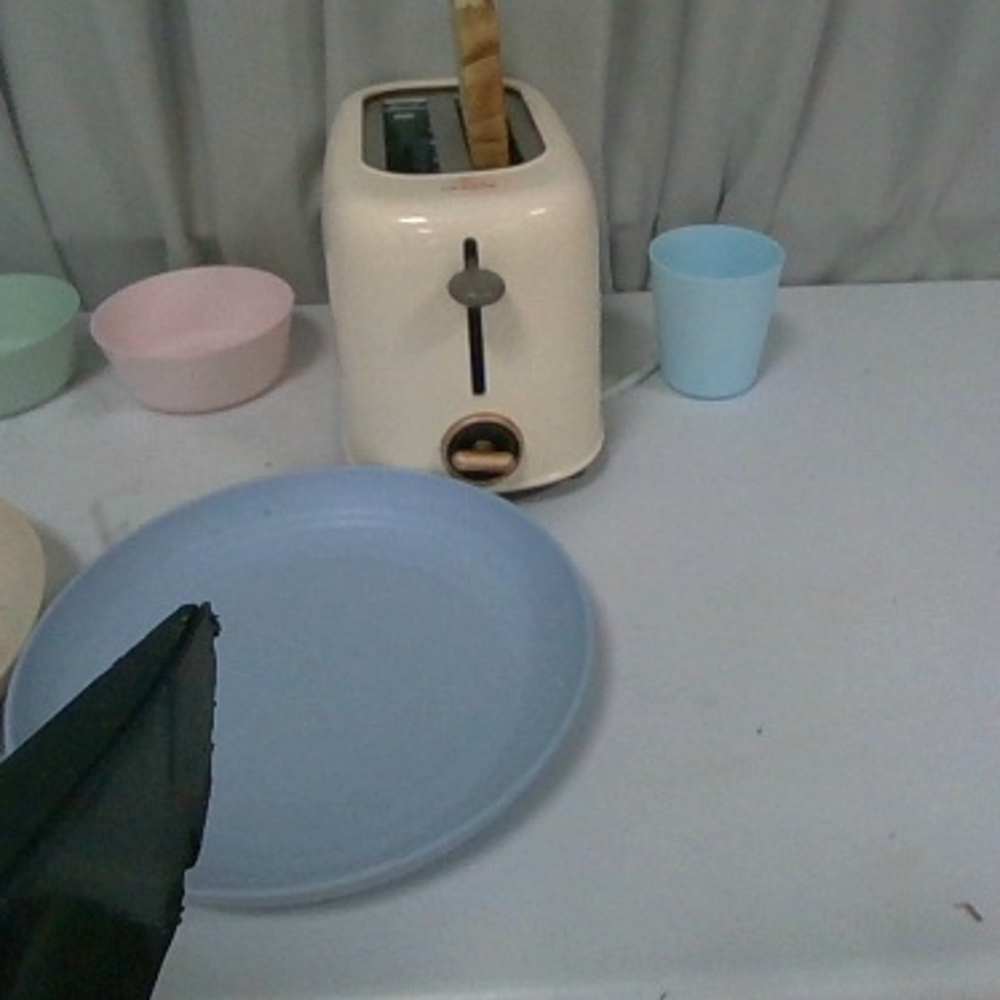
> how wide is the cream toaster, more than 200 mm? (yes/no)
no
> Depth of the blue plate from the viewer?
470 mm
